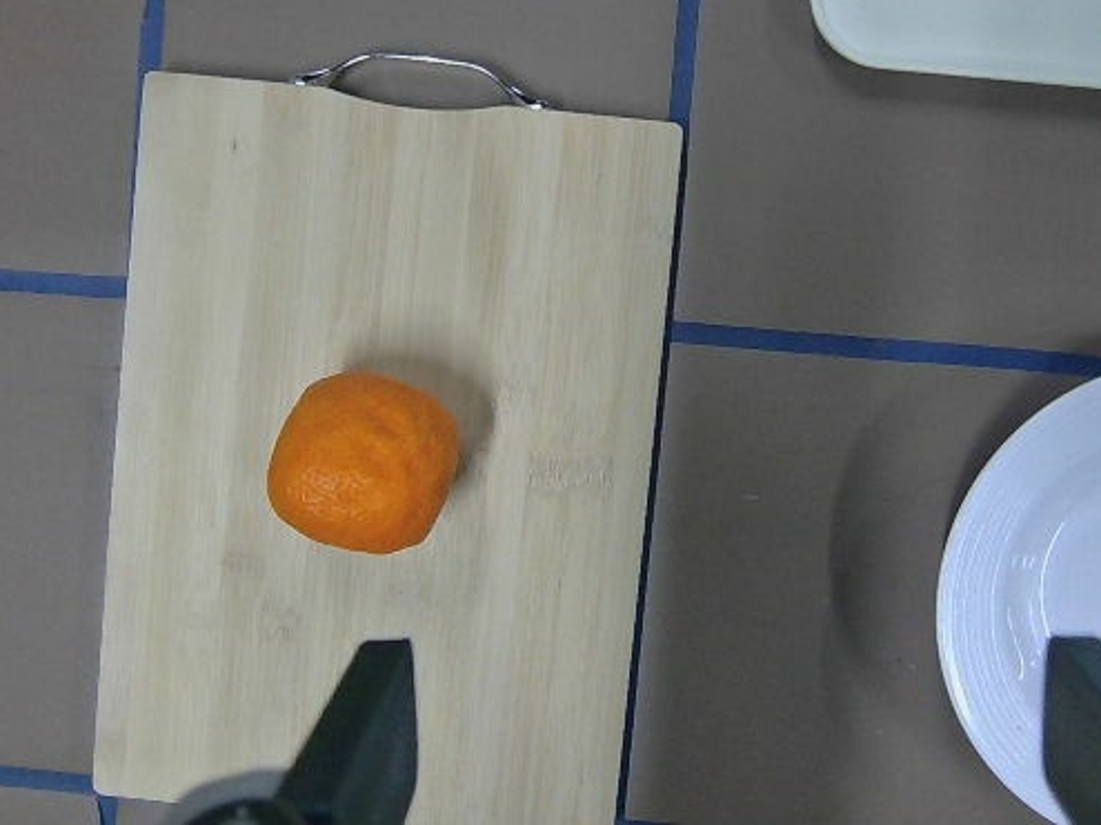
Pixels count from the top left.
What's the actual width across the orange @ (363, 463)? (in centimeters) 7.2 cm
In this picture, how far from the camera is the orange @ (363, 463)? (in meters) 0.406 m
